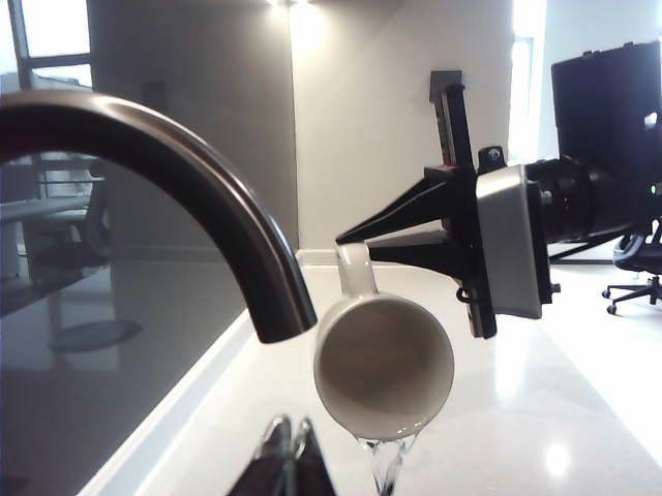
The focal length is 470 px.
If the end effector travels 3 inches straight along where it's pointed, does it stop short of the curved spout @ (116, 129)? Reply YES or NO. YES
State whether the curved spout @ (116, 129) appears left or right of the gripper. Left, no doubt.
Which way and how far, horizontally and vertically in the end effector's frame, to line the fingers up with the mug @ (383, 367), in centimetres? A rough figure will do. You'd move 4 centimetres to the right and 14 centimetres down.
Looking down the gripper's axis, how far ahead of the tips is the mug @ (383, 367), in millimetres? 175 millimetres in the pointing direction.
